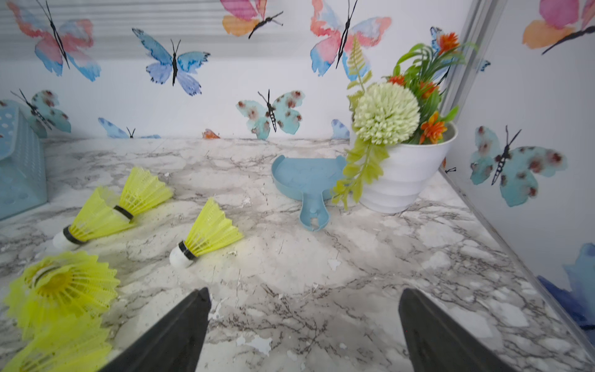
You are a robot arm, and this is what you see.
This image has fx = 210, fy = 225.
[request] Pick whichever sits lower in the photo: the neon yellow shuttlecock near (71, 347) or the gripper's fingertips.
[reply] The neon yellow shuttlecock near (71, 347).
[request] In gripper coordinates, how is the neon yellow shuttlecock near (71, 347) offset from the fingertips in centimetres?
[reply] Left 19.4 cm; down 10.7 cm; forward 3.6 cm.
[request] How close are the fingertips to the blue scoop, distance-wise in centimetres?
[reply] Around 28.1 cm.
